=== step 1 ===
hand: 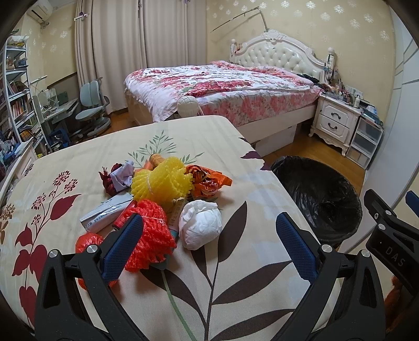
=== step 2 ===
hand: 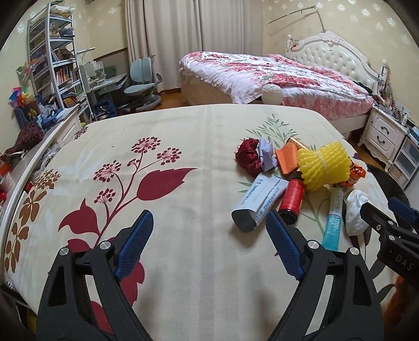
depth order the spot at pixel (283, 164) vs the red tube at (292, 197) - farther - the spot at pixel (283, 164)
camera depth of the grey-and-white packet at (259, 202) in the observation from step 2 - 15 centimeters
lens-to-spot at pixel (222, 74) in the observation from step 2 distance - 84 centimeters
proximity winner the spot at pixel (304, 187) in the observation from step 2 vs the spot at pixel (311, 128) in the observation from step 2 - the spot at pixel (304, 187) in the observation from step 2
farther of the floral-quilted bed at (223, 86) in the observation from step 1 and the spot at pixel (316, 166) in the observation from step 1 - the floral-quilted bed at (223, 86) in the observation from step 1
